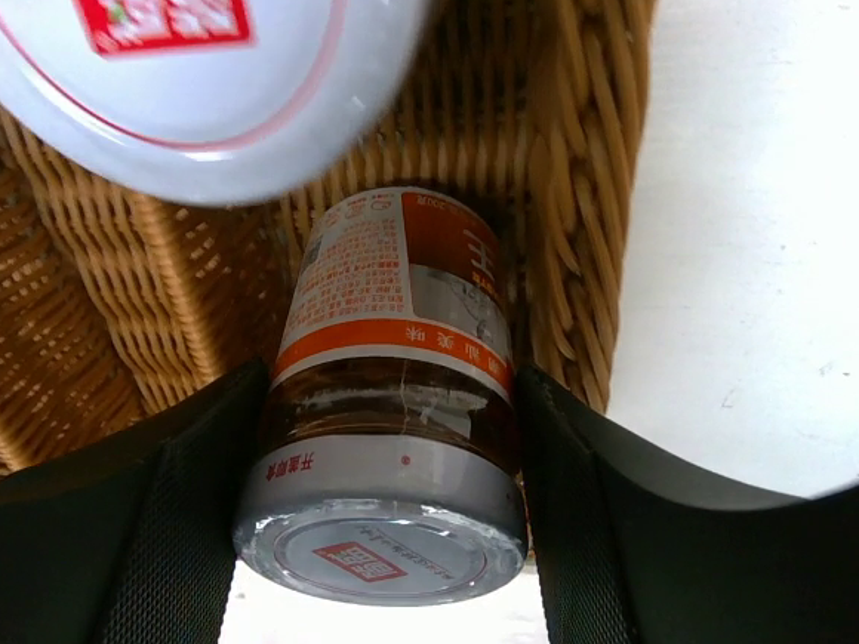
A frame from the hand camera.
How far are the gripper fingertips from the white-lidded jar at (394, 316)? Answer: Approx. 3.2 cm
